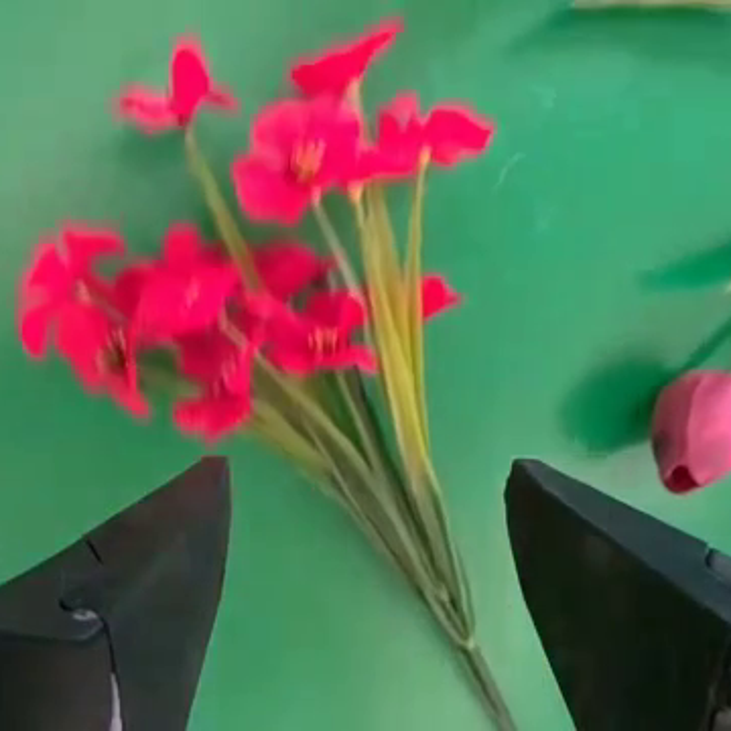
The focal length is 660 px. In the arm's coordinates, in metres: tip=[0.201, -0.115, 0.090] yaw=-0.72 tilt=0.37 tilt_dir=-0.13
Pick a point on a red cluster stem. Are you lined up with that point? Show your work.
Red cluster stem: pixel (240, 305)
Spot straight below the gripper: (238, 400)
Error right in the picture ~ 0.001 m
Error up in the picture ~ 0.026 m
Picture right, in the arm's axes = (cos(yaw), sin(yaw)) = (cos(-0.72), sin(-0.72)) = (0.752, -0.659)
Picture up, in the arm's axes = (-sin(yaw), cos(yaw)) = (0.659, 0.752)
Move = error right * picture right + error up * picture up = 0.001 * (0.752, -0.659) + 0.026 * (0.659, 0.752) = (0.018, 0.019) m
Target = tip + move = (0.201, -0.115) + (0.018, 0.019) = (0.219, -0.096) m
Length of the move = sqrt(0.018**2 + 0.019**2) = 0.026 m
Lined up (within 0.02 m)? 0.026 >= 0.02, so no
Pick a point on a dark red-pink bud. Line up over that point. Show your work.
Dark red-pink bud: pixel (705, 425)
Spot straight below the gripper: (238, 400)
Error right in the picture ~ 0.162 m
Error up in the picture ~ -0.018 m
Picture right, in the arm's axes = (cos(yaw), sin(yaw)) = (cos(-0.72), sin(-0.72)) = (0.752, -0.659)
Picture up, in the arm's axes = (-sin(yaw), cos(yaw)) = (0.659, 0.752)
Move = error right * picture right + error up * picture up = 0.162 * (0.752, -0.659) + (-0.018) * (0.659, 0.752) = (0.110, -0.120) m
Target = tip + move = (0.201, -0.115) + (0.110, -0.120) = (0.311, -0.235) m
Length of the move = sqrt(0.110**2 + (-0.120)**2) = 0.163 m
Already lined up (within 0.02 m)? 0.163 >= 0.02, so no
